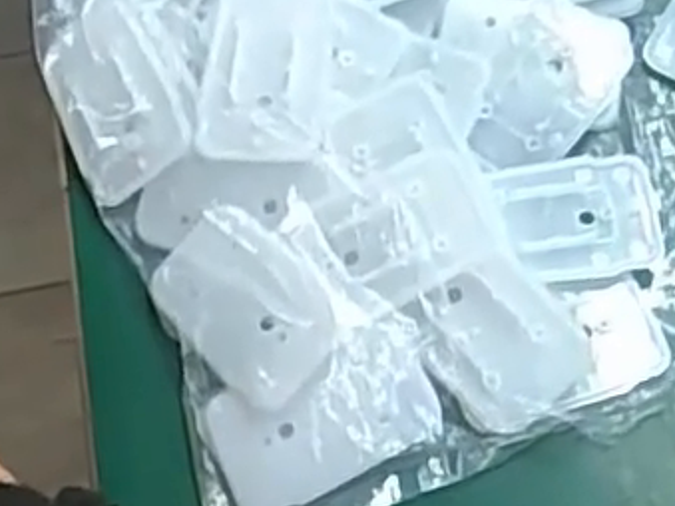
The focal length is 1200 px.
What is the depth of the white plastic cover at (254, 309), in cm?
38.7
